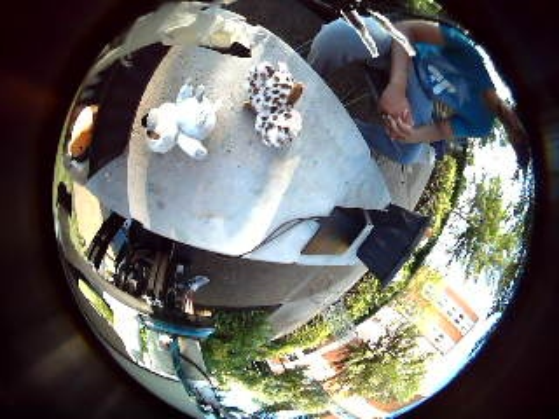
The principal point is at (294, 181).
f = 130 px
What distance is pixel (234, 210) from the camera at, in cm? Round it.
32 cm.
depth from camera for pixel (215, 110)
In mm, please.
214 mm.
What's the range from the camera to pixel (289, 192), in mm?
372 mm.
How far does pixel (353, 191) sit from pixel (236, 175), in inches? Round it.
17 in.
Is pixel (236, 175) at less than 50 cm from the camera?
Yes.
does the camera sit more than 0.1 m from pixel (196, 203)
Yes.
